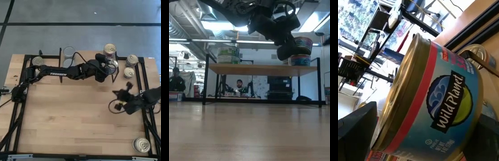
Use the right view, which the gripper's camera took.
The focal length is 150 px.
(1) Relative to the gripper, how far over to the left or right is the can at 436,105? Use millimeters.
Solution: 7 millimetres right.
(2) What vertical jog, in the gripper frame, puts the fingertips in line with the can at 436,105? Use millimeters.
Solution: 20 millimetres up.
